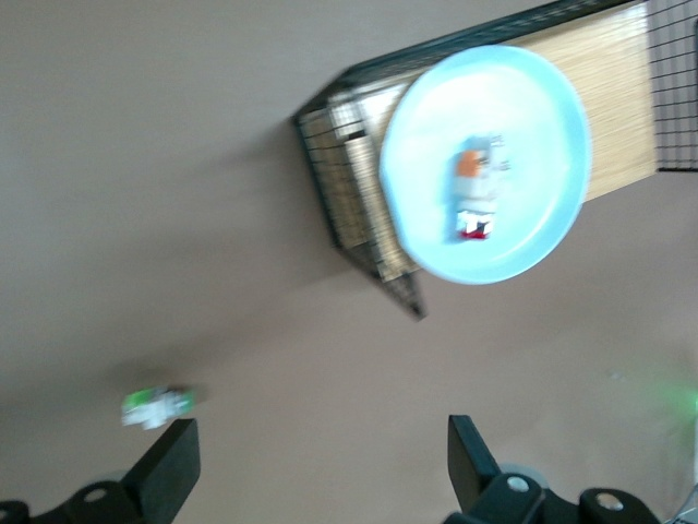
Input: What's the z-distance of point [94, 465] from the camera? [cm] A rough figure will do.
Output: 49cm
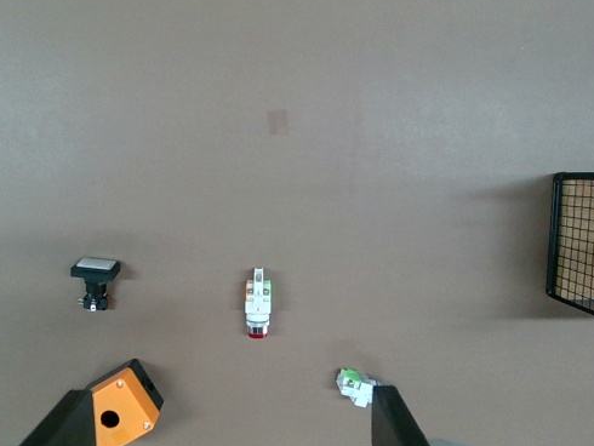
Input: What's the z-distance of point [274, 114] from the camera? [cm] A rough figure will do.
Output: 57cm
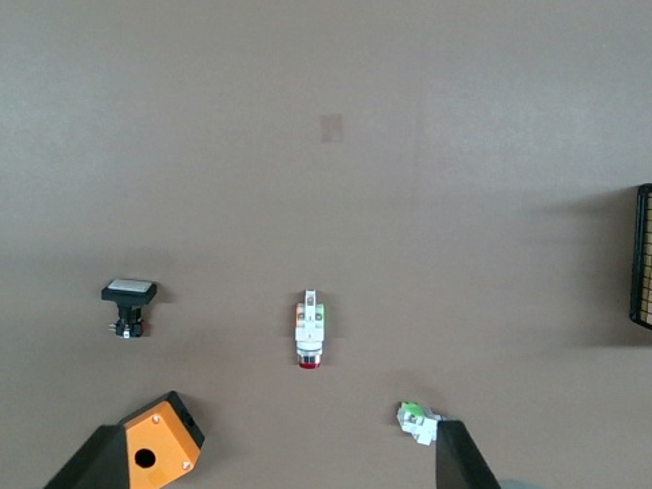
Input: What's the z-distance of point [323, 266] from the camera? [cm] A rough figure will do.
Output: 58cm
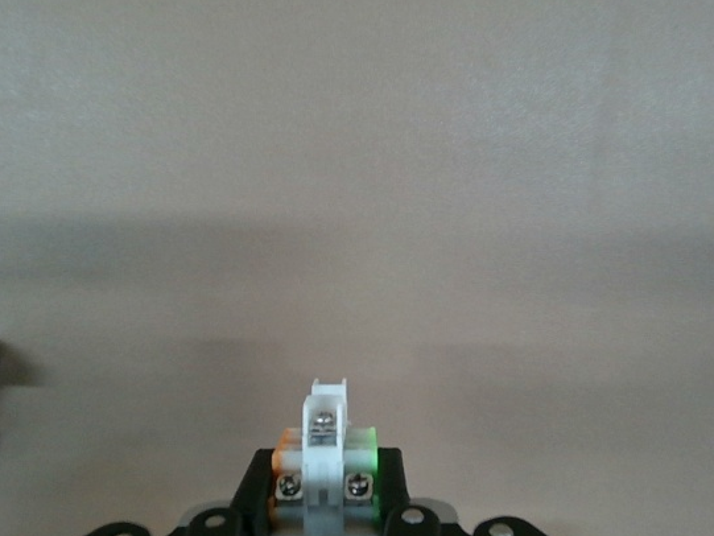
Input: What's the z-distance of point [222, 405] from the camera? [cm] A rough figure will do.
Output: 25cm
